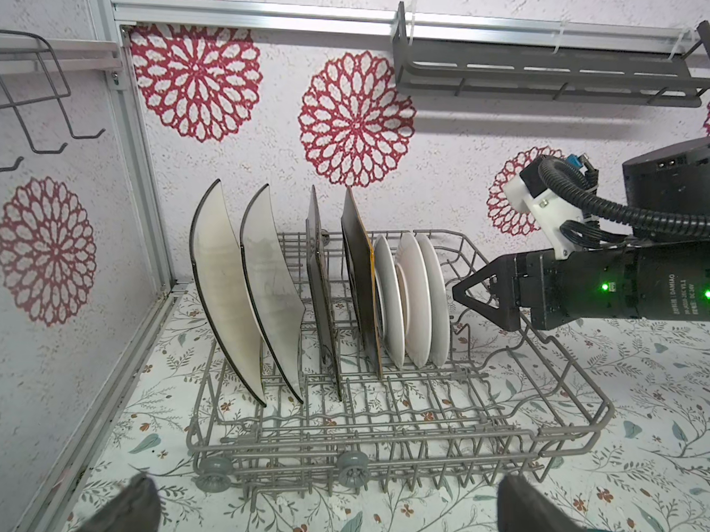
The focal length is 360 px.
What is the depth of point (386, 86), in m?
0.61
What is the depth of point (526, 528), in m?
0.08
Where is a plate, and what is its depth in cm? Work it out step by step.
Position in the image: (434, 276)
Endpoints: (427, 237), (442, 365)
Apparent span = sqrt((442 - 427)^2 + (365 - 237)^2) = 129 px
Physical span ≈ 16.5 cm
Distance = focal length * physical span / apparent span = 360 * 16.5 / 129 = 46.0 cm
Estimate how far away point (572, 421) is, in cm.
47.0
